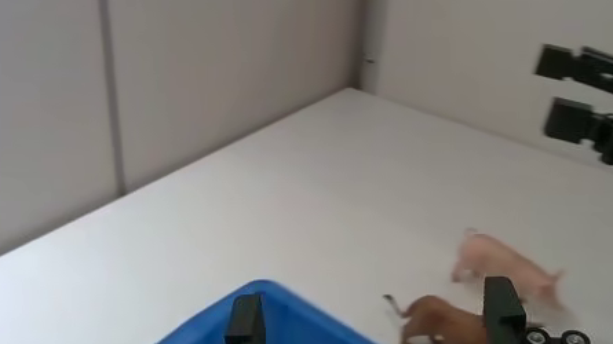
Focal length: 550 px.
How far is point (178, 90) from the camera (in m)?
0.559
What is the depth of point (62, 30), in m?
0.429
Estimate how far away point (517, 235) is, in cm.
54.3
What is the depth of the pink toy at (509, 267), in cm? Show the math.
Physical span ≈ 7.9 cm
Edge pixels: (459, 254), (557, 281)
Span in the image = √((557 − 459)² + (281 − 254)²) = 102 px
Distance from the camera = focal length × physical span / span in the image = 550 × 7.9 / 102 = 42.6 cm
